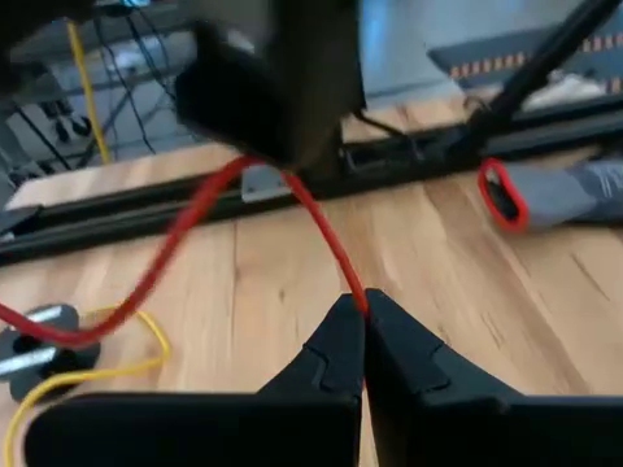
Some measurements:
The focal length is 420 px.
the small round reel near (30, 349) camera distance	30 centimetres.
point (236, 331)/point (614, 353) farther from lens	Point (236, 331).
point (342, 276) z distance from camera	34 centimetres.
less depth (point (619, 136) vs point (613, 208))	Point (613, 208).
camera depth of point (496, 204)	34 centimetres.
